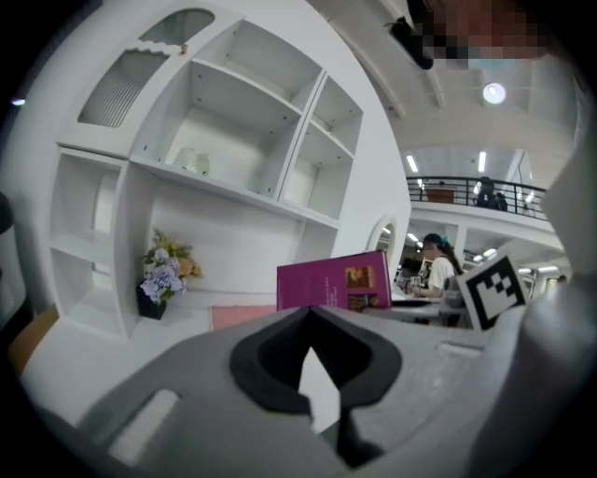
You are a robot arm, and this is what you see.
Tell me the distance from the camera to the spot at pixel (282, 191).
=> Approx. 0.400m.
Depth estimate for the spot at pixel (251, 139), please.
=> Approx. 0.506m.
Report the depth difference of the spot at pixel (305, 181) with respect to the spot at pixel (223, 285).
=> Approx. 0.130m.
In terms of depth, which comes first from the camera: the spot at pixel (299, 202) or the spot at pixel (369, 203)?
=> The spot at pixel (299, 202).
What's the distance from my viewpoint to the spot at pixel (408, 124)?
=> Approx. 2.451m.
So how far is the spot at pixel (408, 124) from the spot at pixel (251, 139)?
=> Approx. 4.258m.
